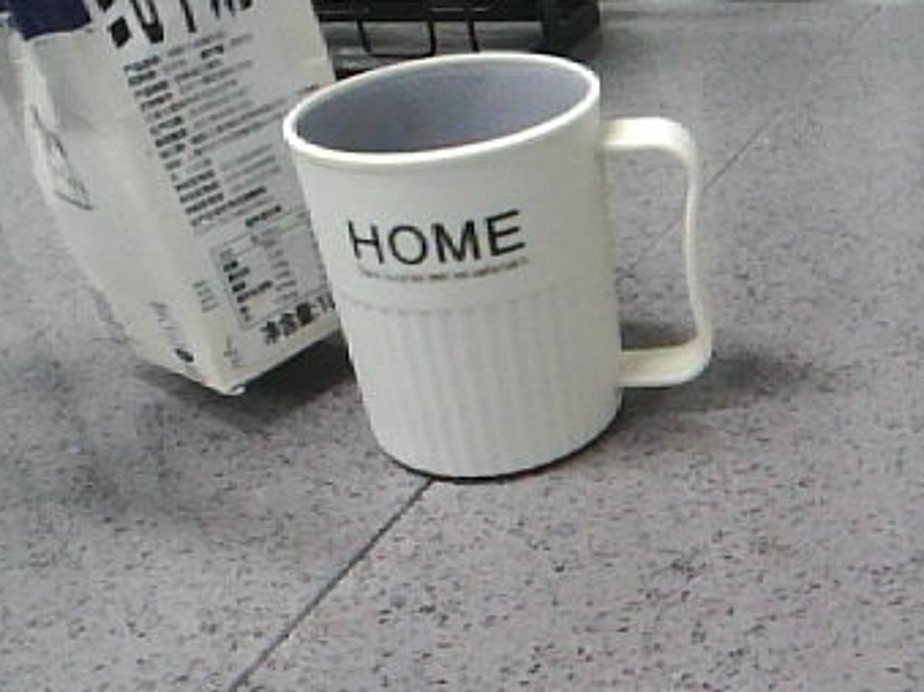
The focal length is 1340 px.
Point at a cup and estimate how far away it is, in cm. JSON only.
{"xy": [453, 181], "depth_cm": 32.3}
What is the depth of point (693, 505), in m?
0.36
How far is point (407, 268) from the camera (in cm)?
33.7
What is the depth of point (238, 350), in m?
0.39
